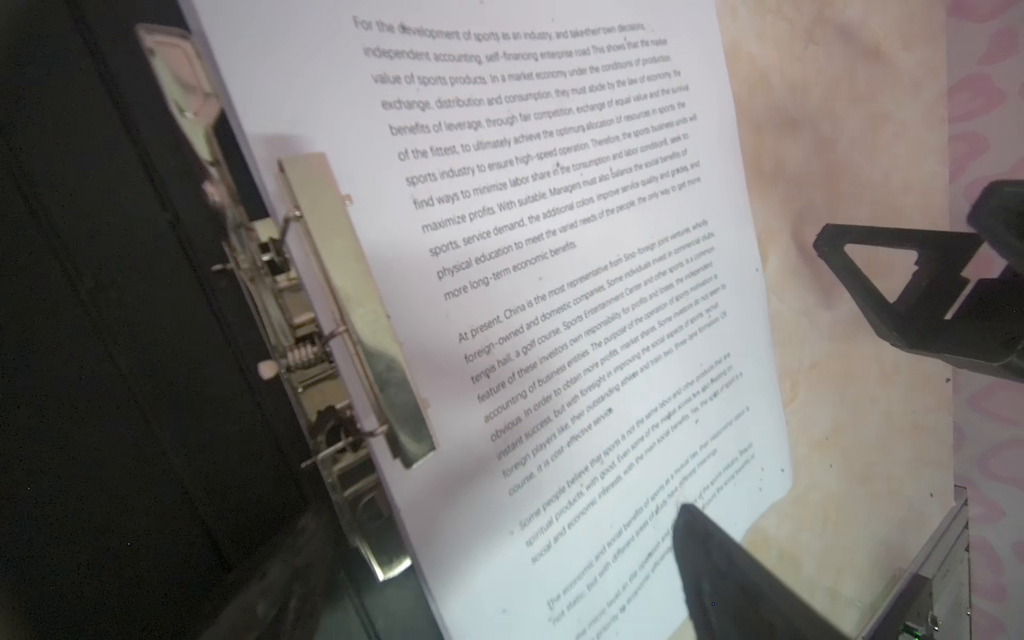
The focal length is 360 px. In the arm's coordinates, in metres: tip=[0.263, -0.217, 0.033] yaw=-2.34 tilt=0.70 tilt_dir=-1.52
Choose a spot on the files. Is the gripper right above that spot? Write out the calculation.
Files: pixel (553, 222)
Spot straight below the gripper: (459, 492)
Error right in the picture ≈ 0.035 m
Error up in the picture ≈ 0.086 m
Picture right, in the arm's axes = (cos(yaw), sin(yaw)) = (cos(-2.34), sin(-2.34)) = (-0.696, -0.718)
Picture up, in the arm's axes = (-sin(yaw), cos(yaw)) = (0.718, -0.696)
Move = error right × picture right + error up × picture up = 0.035 × (-0.696, -0.718) + 0.086 × (0.718, -0.696) = (0.037, -0.085) m
Goal = tip + move = (0.263, -0.217) + (0.037, -0.085) = (0.300, -0.302) m
Distance to move = √(0.037² + (-0.085)²) = 0.093 m
Lined up (within 0.02 m)? 0.093 ≥ 0.02, so no
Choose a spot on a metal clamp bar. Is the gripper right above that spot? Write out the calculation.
Metal clamp bar: pixel (355, 310)
Spot straight below the gripper: (459, 492)
Error right in the picture ≈ -0.033 m
Error up in the picture ≈ 0.053 m
Picture right, in the arm's axes = (cos(yaw), sin(yaw)) = (cos(-2.34), sin(-2.34)) = (-0.696, -0.718)
Picture up, in the arm's axes = (-sin(yaw), cos(yaw)) = (0.718, -0.696)
Move = error right × picture right + error up × picture up = -0.033 × (-0.696, -0.718) + 0.053 × (0.718, -0.696) = (0.061, -0.013) m
Goal = tip + move = (0.263, -0.217) + (0.061, -0.013) = (0.324, -0.230) m
Distance to move = √(0.061² + (-0.013)²) = 0.062 m
Lined up (within 0.02 m)? 0.062 ≥ 0.02, so no
